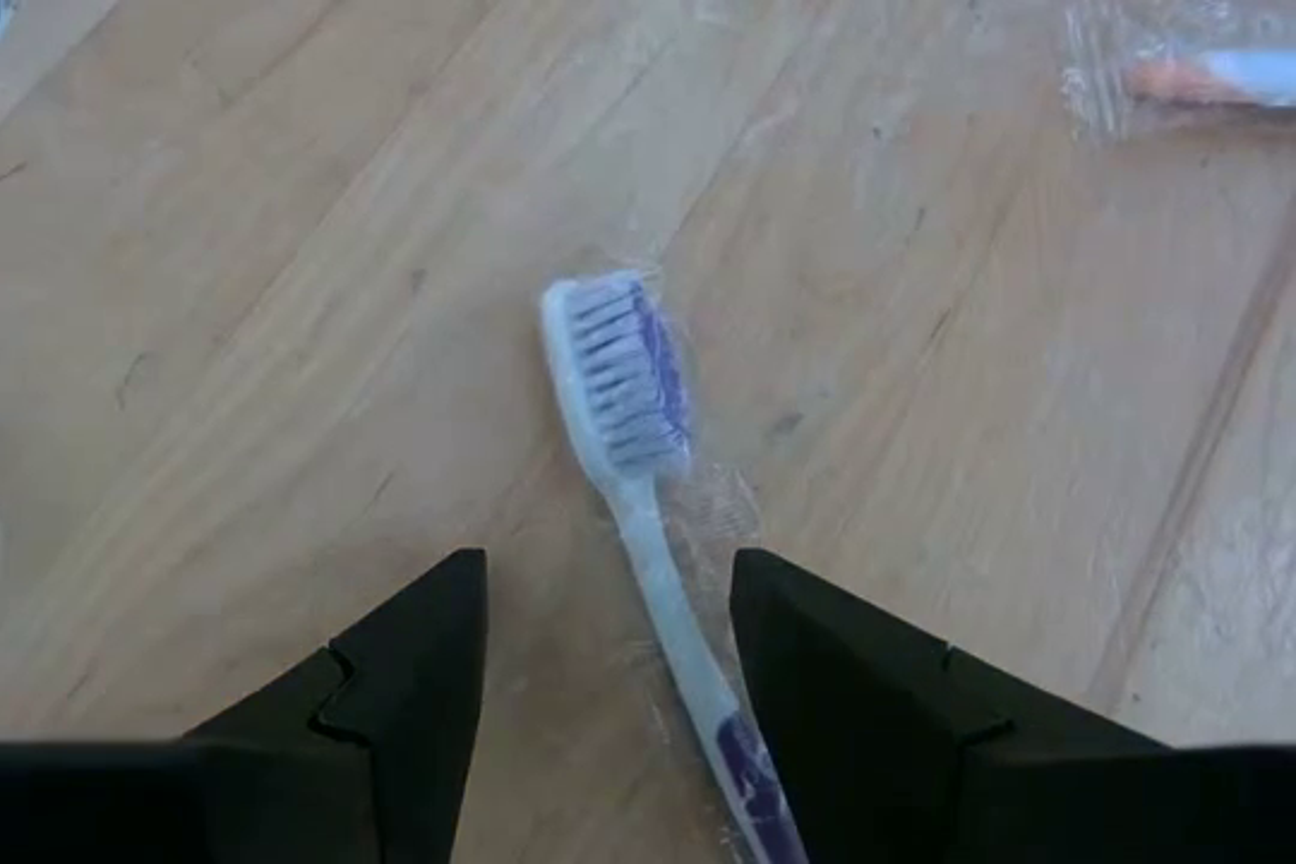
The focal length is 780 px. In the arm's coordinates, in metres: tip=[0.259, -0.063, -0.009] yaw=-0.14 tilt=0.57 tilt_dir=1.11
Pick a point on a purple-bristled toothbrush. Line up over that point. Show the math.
Purple-bristled toothbrush: at (630, 442)
Spot straight below the gripper: (600, 575)
Error right in the image ≈ 0.003 m
Error up in the image ≈ 0.019 m
Image right, in the arm's axes = (cos(yaw), sin(yaw)) = (cos(-0.14), sin(-0.14)) = (0.990, -0.140)
Image up, in the arm's axes = (-sin(yaw), cos(yaw)) = (0.140, 0.990)
Move = error right × image right + error up × image up = 0.003 × (0.990, -0.140) + 0.019 × (0.140, 0.990) = (0.006, 0.018) m
Goal = tip + move = (0.259, -0.063) + (0.006, 0.018) = (0.265, -0.045) m
Length of the move = √(0.006² + 0.018²) = 0.019 m
Lined up before moving (within 0.02 m)? 0.019 < 0.02, so yes
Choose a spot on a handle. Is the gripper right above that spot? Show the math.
Handle: at (702, 697)
Spot straight below the gripper: (600, 575)
Error right in the image ≈ 0.015 m
Error up in the image ≈ -0.017 m
Image right, in the arm's axes = (cos(yaw), sin(yaw)) = (cos(-0.14), sin(-0.14)) = (0.990, -0.140)
Image up, in the arm's axes = (-sin(yaw), cos(yaw)) = (0.140, 0.990)
Move = error right × image right + error up × image up = 0.015 × (0.990, -0.140) + (-0.017) × (0.140, 0.990) = (0.012, -0.019) m
Goal = tip + move = (0.259, -0.063) + (0.012, -0.019) = (0.271, -0.082) m
Length of the move = √(0.012² + (-0.019)²) = 0.022 m
Lined up (within 0.02 m)? 0.022 ≥ 0.02, so no
